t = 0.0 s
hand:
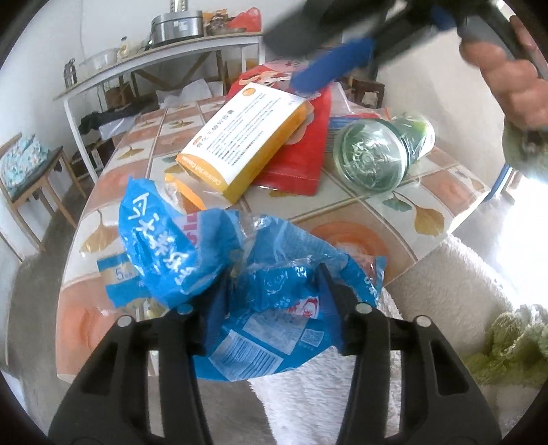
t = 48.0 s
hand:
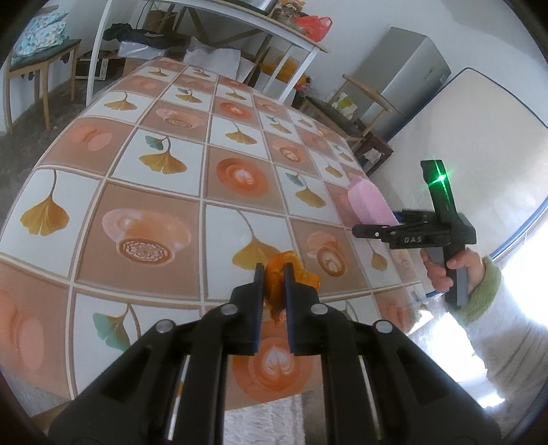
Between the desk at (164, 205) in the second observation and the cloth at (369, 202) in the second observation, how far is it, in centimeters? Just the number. 26.3
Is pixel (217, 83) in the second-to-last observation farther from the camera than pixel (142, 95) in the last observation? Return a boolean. true
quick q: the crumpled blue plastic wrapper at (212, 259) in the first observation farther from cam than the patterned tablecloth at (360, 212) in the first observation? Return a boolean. false
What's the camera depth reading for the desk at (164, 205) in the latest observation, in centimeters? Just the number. 16.7
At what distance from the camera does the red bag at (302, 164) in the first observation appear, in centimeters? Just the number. 19.3
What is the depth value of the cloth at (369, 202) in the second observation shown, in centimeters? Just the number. 28.5
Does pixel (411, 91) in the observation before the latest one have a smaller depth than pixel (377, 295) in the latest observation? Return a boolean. false
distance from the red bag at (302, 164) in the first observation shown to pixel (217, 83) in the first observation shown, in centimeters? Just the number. 158.6
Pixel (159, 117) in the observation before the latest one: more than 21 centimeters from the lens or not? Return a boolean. true
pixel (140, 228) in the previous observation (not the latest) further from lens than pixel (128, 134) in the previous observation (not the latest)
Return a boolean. false
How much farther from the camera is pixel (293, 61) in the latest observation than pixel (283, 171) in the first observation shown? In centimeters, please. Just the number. 159.2
